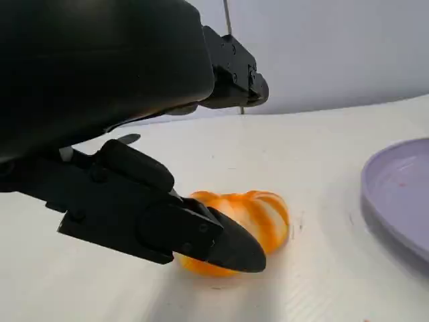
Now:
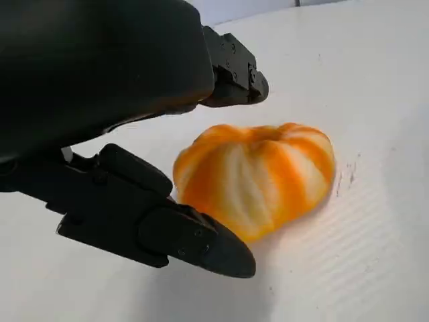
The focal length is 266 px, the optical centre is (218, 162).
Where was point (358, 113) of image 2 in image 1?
[297, 185]
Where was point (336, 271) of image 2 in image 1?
[302, 287]
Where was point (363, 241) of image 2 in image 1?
[316, 265]
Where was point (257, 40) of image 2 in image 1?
[214, 135]
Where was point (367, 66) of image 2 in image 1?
[298, 155]
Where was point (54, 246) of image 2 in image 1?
[31, 308]
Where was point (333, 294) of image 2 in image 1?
[303, 302]
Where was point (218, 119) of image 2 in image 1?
[191, 191]
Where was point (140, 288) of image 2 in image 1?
out of view
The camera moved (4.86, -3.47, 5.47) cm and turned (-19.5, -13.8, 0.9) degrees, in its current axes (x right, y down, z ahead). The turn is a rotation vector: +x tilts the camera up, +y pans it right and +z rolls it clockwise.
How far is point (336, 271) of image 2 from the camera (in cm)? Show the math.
Match in image 1: (302, 287)
Lens distortion: small
Corrected for the turn = (302, 287) rotated by (19.5, 13.8, -0.9) degrees = (369, 194)
Shift in y = 194 - 271 = -77 px
Pixels from centre = 194 - 162 = 32 px
Depth = (focal length * move down - pixels from centre * move ahead) / shift = (266 * (-3.47) - 32 * 5.47) / (-77) = (-923.02 - 175.04) / (-77) = -1098.06 / (-77) = 14.3 cm
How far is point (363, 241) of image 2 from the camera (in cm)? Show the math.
Match in image 1: (316, 265)
Lens distortion: small
Corrected for the turn = (316, 265) rotated by (19.5, 13.8, -0.9) degrees = (388, 174)
Shift in y = 174 - 241 = -67 px
Pixels from centre = 174 - 162 = 12 px
Depth = (focal length * move down - pixels from centre * move ahead) / shift = (266 * (-3.47) - 12 * 5.47) / (-67) = (-923.02 - 65.64) / (-67) = -988.66 / (-67) = 14.8 cm
